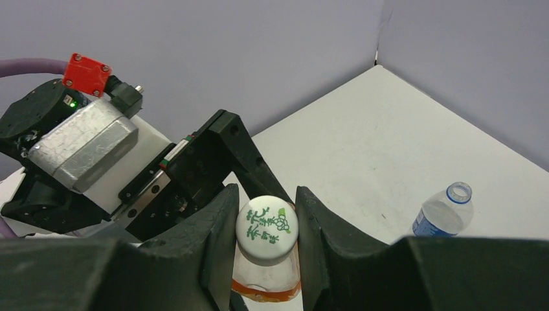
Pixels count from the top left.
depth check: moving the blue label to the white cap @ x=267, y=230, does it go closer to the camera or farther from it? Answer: Closer
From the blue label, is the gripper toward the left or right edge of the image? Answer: Left
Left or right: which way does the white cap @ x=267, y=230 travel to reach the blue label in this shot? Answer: Right
